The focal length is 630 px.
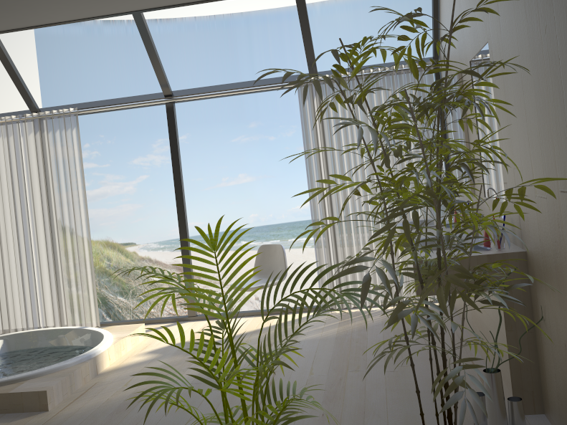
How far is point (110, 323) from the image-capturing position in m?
6.11

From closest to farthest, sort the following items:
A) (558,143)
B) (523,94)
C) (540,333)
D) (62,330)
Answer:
1. (558,143)
2. (523,94)
3. (540,333)
4. (62,330)

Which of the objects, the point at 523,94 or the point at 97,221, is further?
the point at 97,221

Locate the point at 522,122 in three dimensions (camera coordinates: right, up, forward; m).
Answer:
(1.05, 0.40, 2.78)

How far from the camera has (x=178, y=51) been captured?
51.9ft

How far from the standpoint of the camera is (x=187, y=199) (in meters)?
16.0

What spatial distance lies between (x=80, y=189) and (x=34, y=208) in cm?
48

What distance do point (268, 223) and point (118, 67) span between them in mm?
5386

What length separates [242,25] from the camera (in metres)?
15.9

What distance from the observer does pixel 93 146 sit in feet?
49.9

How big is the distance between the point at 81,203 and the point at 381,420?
3805 mm

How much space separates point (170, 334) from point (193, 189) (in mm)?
14278

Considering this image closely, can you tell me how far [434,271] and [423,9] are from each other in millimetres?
14186

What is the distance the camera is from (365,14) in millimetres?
15472

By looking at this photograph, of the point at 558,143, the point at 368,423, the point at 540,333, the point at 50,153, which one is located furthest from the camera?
the point at 50,153

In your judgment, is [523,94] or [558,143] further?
[523,94]

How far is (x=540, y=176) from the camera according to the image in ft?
8.55

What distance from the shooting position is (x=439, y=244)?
192 centimetres

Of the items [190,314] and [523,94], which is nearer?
[523,94]

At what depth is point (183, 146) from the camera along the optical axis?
15933 mm

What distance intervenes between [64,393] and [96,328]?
129cm

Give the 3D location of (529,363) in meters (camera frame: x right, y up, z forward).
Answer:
(1.16, -0.71, 3.06)

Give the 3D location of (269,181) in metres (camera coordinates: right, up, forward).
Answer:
(-0.37, 0.79, 16.15)
